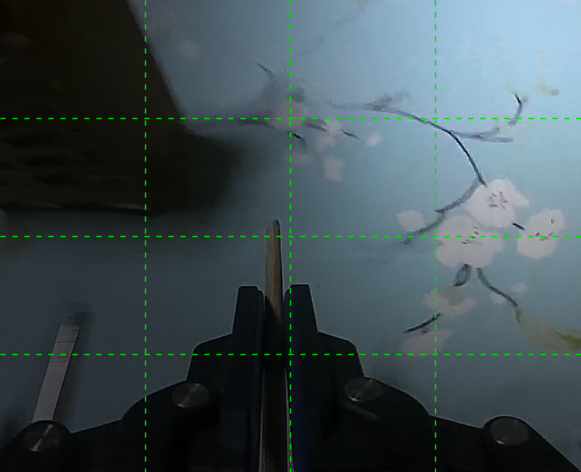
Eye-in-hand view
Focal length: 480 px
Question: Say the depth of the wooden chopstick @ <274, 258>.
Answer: 134 mm

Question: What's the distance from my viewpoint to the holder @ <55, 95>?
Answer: 186 mm

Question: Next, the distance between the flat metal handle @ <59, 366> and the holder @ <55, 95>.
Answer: 128 mm

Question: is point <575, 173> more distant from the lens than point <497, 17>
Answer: nope

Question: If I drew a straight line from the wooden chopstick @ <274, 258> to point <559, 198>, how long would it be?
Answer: 139 mm

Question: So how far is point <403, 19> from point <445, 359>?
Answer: 228 mm

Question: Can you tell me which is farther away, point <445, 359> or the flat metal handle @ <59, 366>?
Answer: the flat metal handle @ <59, 366>

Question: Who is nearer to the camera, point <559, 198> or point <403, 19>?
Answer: point <559, 198>

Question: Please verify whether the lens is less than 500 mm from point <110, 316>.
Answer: yep

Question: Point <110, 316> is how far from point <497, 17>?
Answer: 294 mm

